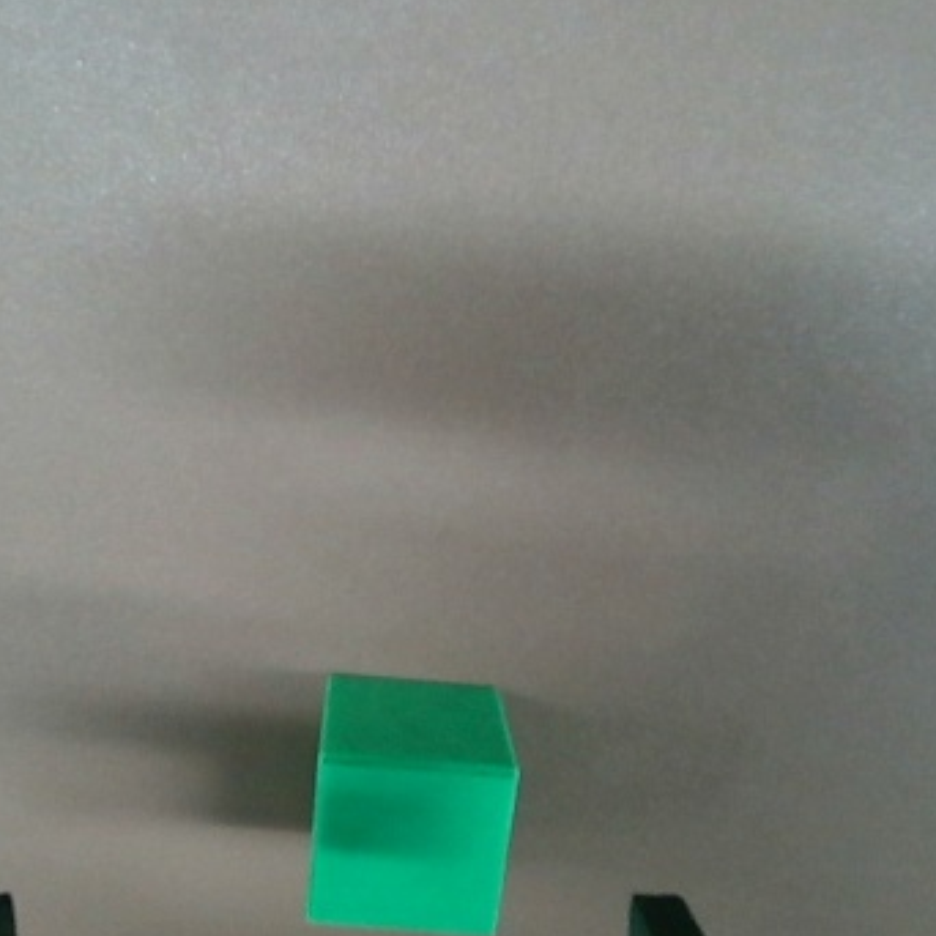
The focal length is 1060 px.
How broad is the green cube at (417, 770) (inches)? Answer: Something like 1.3 inches.
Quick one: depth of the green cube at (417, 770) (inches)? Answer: The camera is 7.0 inches from the green cube at (417, 770).
